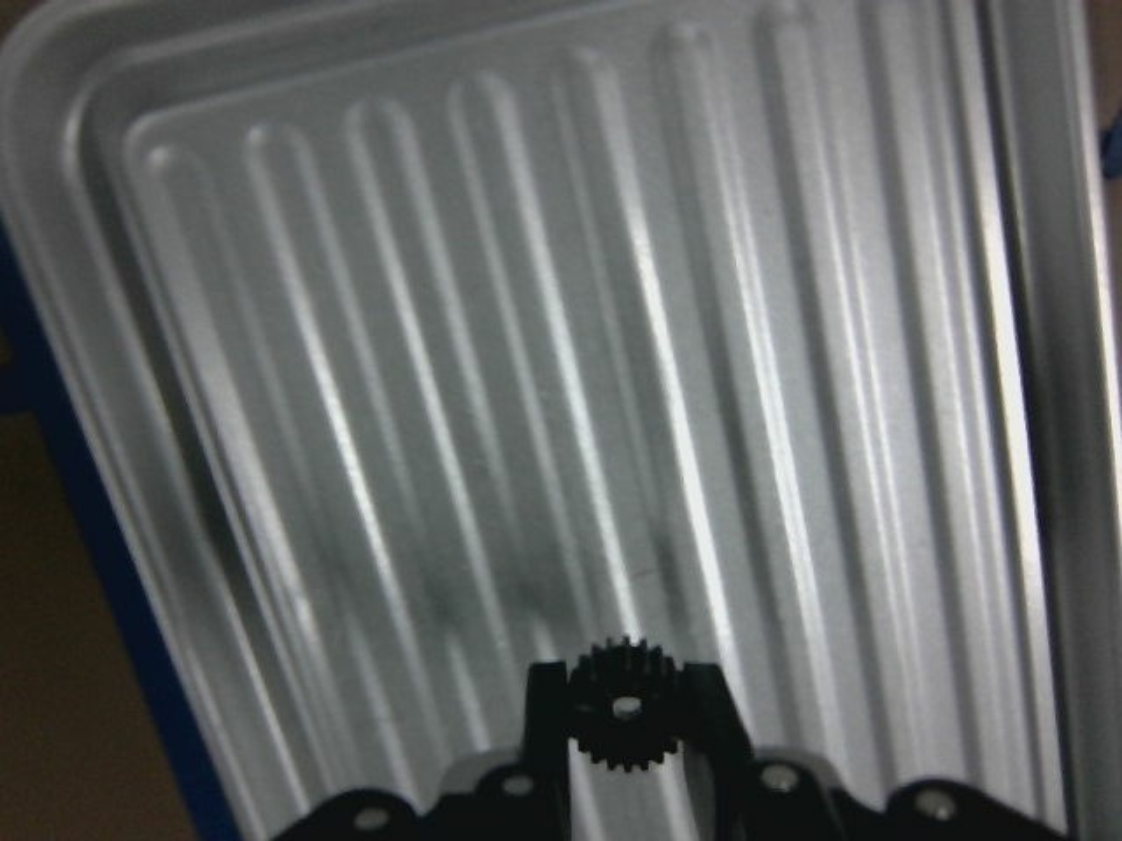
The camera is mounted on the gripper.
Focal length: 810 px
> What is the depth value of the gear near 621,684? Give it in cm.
about 14.8 cm
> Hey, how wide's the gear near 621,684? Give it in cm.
about 1.9 cm
